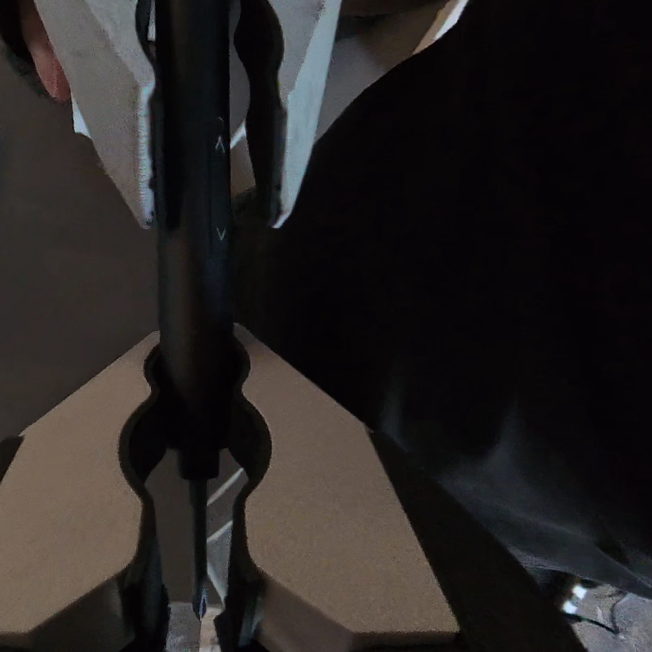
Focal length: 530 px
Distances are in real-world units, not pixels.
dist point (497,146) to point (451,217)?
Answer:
Approximately 3.1 cm.
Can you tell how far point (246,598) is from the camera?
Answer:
6.9 cm or so.
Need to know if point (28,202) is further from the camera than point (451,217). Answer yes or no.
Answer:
No.
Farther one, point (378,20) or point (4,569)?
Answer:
Point (378,20), it's more distant.
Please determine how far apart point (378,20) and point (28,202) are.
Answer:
Straight line: 87.5 cm.
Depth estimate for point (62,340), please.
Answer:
Close to 20.8 cm.
